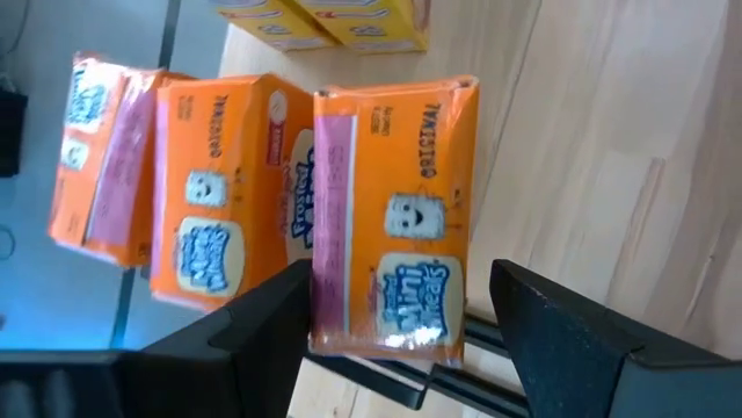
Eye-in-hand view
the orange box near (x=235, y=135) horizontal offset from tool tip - 0.05 meters to the left
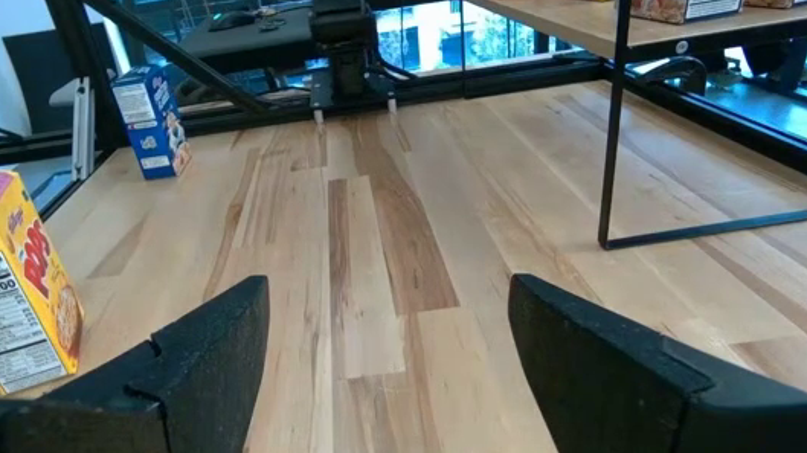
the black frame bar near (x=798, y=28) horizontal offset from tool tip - 0.26 meters to the right
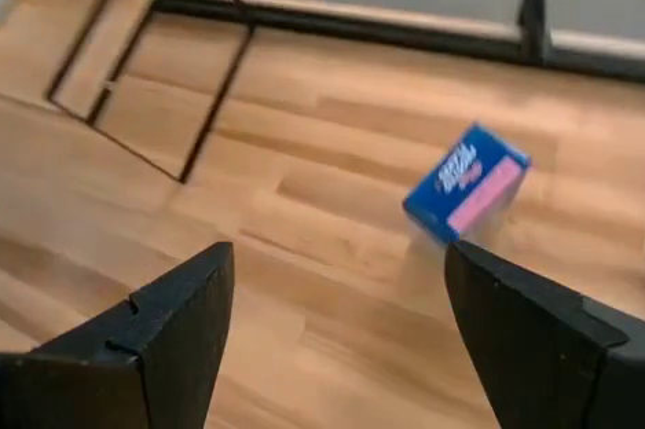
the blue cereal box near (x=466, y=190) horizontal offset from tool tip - 0.09 meters to the right
